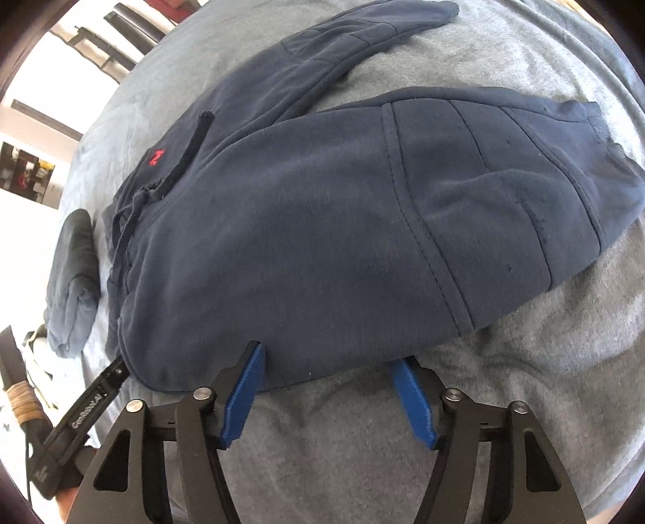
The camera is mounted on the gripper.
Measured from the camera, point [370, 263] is 9.2 centimetres away.
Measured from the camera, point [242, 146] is 12.8 centimetres away.
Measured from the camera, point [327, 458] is 10.2 centimetres away.
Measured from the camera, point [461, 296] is 7.8 centimetres away.
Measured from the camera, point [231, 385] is 7.4 centimetres away.
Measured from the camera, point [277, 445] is 11.5 centimetres away.
